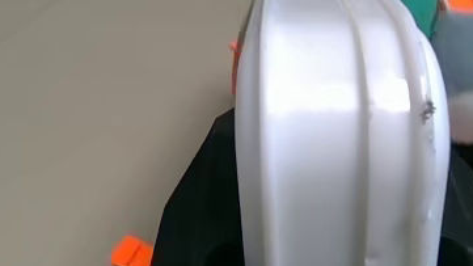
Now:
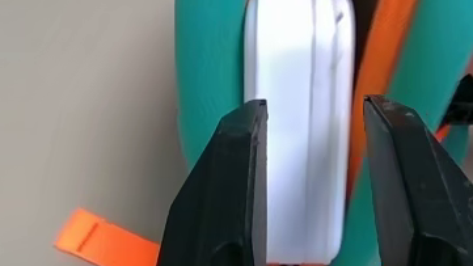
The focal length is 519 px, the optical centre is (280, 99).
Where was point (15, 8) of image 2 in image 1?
[73, 84]
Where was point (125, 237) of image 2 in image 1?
hidden
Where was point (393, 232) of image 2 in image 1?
on the gripper
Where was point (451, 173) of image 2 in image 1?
on the gripper
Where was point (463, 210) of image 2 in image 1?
on the gripper
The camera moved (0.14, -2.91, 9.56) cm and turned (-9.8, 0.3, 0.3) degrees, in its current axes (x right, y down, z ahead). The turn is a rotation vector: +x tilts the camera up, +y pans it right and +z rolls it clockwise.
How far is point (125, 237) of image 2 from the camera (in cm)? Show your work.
Same point in image 1: hidden, so can't triangulate
Depth by eye ≈ 29.3 cm
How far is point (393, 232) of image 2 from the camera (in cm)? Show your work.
Same point in image 1: it moves with the camera, so can't triangulate
Depth by eye ≈ 9.4 cm
